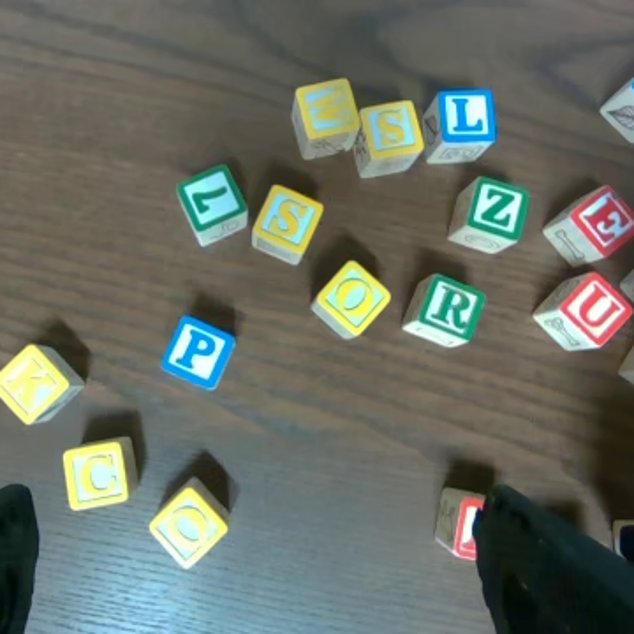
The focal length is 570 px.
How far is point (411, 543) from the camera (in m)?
0.315
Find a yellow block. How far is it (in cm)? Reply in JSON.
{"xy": [187, 525], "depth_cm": 28.5}
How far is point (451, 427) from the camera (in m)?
0.323
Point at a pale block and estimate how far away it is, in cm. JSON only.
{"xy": [39, 381], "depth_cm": 29.2}
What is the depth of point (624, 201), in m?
0.340
